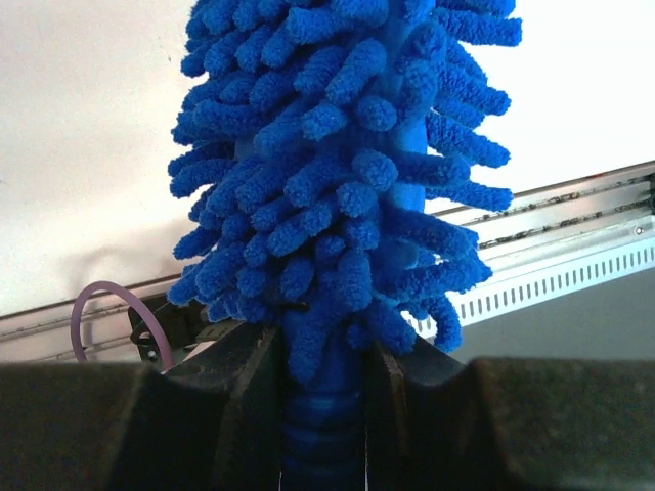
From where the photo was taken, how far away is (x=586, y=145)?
0.463 meters

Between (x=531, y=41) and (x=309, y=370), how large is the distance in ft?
1.551

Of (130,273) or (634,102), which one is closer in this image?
(130,273)

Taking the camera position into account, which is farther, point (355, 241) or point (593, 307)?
point (593, 307)

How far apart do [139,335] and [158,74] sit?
0.740 feet

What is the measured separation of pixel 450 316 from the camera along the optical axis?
10.0 cm

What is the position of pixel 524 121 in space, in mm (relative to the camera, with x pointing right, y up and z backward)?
(216, 136, -438)

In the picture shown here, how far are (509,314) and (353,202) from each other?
0.444 meters

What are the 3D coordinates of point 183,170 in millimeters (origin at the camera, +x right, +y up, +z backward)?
(-40, 21, -110)

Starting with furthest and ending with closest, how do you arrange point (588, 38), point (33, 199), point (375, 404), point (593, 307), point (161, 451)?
point (593, 307) > point (588, 38) > point (33, 199) > point (375, 404) > point (161, 451)

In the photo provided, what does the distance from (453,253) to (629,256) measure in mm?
548

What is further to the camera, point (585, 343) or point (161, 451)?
point (585, 343)

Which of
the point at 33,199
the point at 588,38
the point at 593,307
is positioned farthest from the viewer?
the point at 593,307

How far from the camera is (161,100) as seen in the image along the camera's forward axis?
13.66 inches

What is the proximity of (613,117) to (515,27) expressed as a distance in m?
0.481

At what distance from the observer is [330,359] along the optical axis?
3.69 inches

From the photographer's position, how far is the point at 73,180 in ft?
1.108

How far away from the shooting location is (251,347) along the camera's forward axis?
84 millimetres

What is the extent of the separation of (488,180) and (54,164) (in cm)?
41.6

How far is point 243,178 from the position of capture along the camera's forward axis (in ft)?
0.310

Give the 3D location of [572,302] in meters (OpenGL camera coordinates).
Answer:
(0.299, -0.070, -0.487)

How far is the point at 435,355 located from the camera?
81 millimetres

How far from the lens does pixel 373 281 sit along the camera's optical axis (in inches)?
3.62
